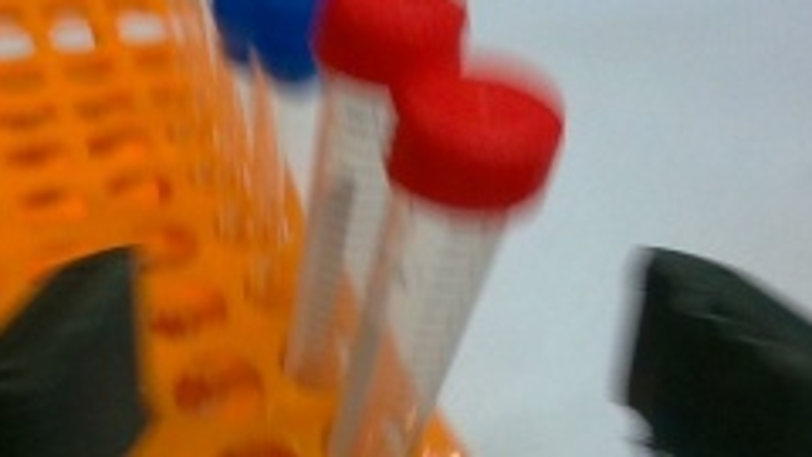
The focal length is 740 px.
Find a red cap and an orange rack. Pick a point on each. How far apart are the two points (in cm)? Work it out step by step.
Red cap: at (478, 116), depth: about 8.5 cm
Orange rack: at (5, 120), depth: about 21.4 cm
Offset across the image: about 11.3 cm
Depth offset = 21.4 - 8.5 = 12.9 cm
Total distance = sqrt(offset across the image^2 + depth offset^2) = sqrt(11.3^2 + 12.9^2) = 17.1 cm
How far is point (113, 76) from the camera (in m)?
0.238
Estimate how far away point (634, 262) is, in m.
0.263
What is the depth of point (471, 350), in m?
0.225
